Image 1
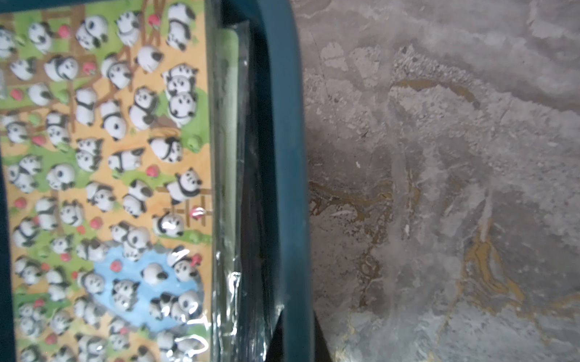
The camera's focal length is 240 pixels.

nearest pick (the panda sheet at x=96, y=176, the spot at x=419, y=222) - the panda sheet at x=96, y=176
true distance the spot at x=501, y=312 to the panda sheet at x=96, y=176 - 17.8 centimeters
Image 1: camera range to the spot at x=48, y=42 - 9.4 centimeters
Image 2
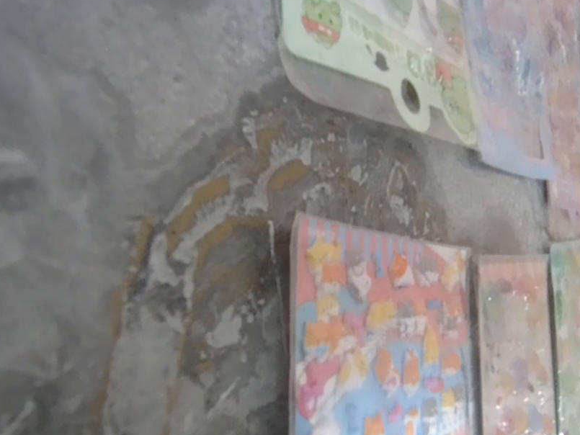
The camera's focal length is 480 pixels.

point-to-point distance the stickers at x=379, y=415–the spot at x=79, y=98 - 9.6 centimeters
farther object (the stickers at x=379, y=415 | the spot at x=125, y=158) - the stickers at x=379, y=415
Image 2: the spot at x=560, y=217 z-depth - 26.7 centimeters
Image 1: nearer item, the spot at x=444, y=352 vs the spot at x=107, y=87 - the spot at x=107, y=87
